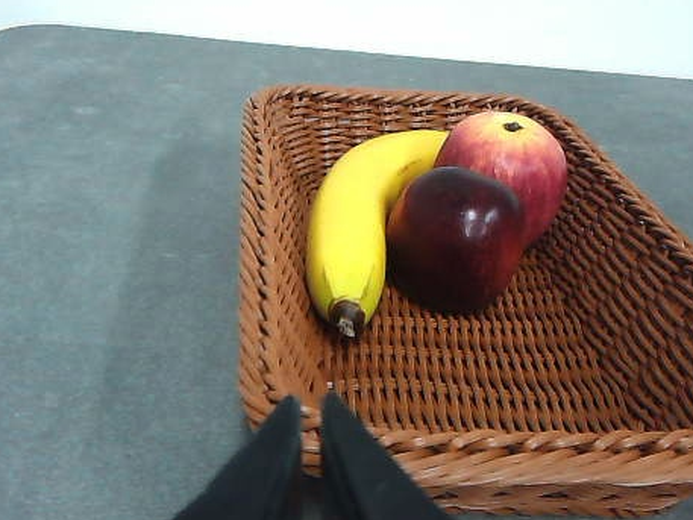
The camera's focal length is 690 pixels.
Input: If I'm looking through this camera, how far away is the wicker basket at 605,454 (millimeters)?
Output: 207 millimeters.
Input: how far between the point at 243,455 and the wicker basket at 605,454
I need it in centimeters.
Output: 14.4 centimeters.
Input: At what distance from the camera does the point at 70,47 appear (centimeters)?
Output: 65.5 centimeters.
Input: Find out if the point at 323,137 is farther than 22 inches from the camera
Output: Nope.
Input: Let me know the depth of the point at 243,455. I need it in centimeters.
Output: 9.8 centimeters.
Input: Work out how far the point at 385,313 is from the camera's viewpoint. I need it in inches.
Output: 13.2 inches.
